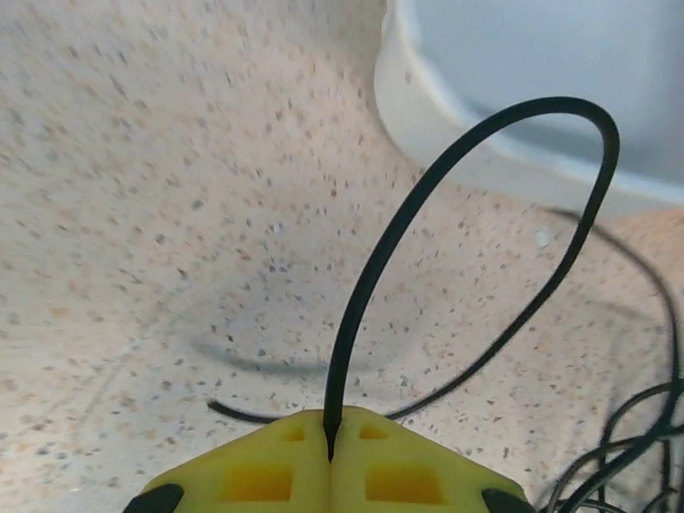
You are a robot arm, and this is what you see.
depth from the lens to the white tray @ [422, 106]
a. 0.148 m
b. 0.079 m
a
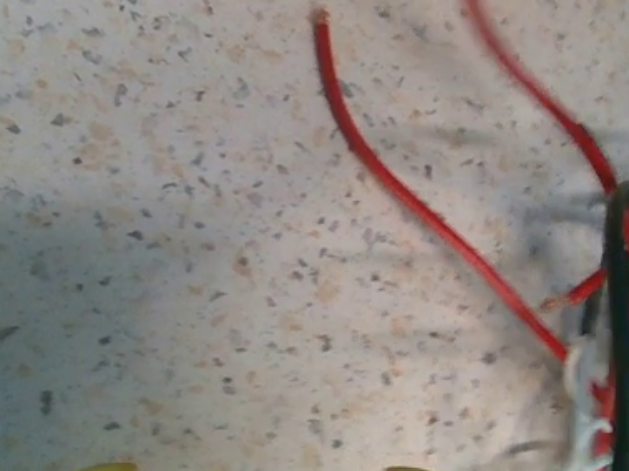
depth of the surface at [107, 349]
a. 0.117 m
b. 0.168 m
a
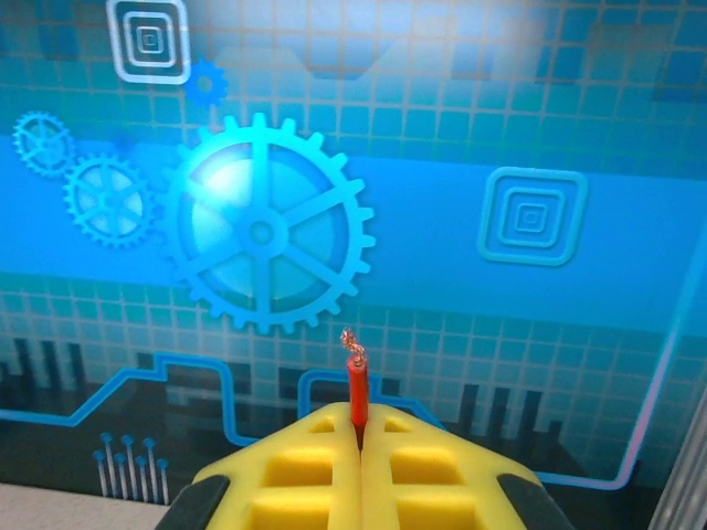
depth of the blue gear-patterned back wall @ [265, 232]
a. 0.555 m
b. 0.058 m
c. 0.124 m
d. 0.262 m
a
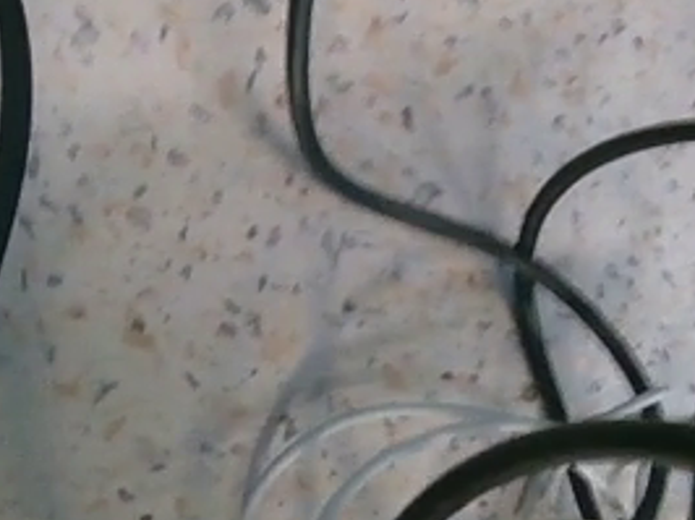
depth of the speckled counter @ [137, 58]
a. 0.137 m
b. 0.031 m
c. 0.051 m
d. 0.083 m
a
